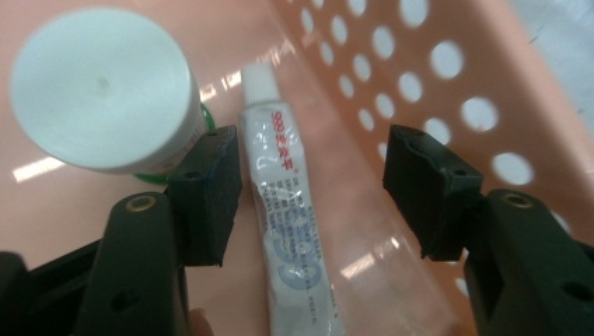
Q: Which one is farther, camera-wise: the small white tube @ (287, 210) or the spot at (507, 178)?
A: The small white tube @ (287, 210).
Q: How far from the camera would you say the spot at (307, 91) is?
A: About 13.5cm.
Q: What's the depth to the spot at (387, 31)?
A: Its depth is about 8.3cm.
